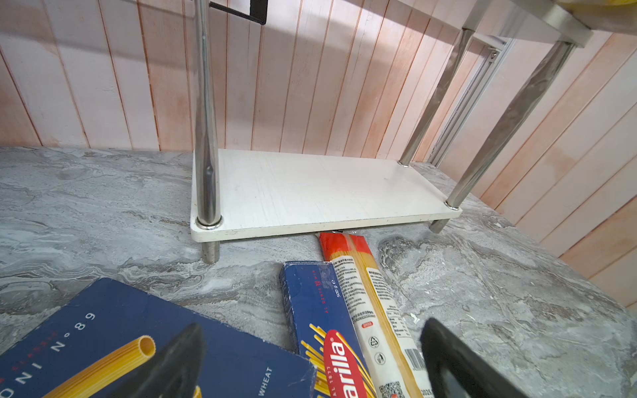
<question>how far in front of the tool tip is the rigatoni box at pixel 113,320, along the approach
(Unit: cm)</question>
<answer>5.6 centimetres forward.</answer>
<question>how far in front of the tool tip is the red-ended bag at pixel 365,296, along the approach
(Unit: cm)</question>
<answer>14.2 centimetres forward.</answer>
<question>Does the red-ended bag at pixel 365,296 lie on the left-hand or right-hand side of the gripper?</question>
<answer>Easy: right.</answer>
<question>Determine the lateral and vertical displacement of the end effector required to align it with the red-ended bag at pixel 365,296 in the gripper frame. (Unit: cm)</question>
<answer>The gripper should go 7.0 centimetres right and 13.4 centimetres down.</answer>
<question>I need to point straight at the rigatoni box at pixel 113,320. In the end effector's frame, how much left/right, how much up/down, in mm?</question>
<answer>The sideways and vertical offset from the gripper's axis to the rigatoni box at pixel 113,320 is 151 millimetres left and 62 millimetres down.</answer>
